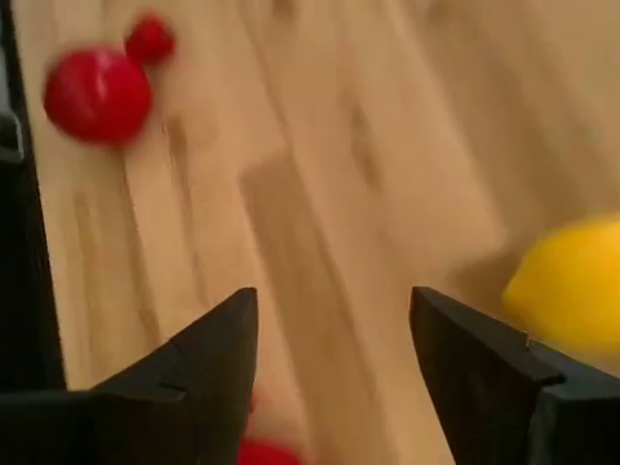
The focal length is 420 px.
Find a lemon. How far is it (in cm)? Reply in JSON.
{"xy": [606, 295], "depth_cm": 15.0}
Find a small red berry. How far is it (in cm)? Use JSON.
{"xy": [149, 44], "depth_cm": 29.1}
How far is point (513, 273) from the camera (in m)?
0.199
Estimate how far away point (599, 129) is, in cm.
19.1
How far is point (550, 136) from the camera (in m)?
0.198
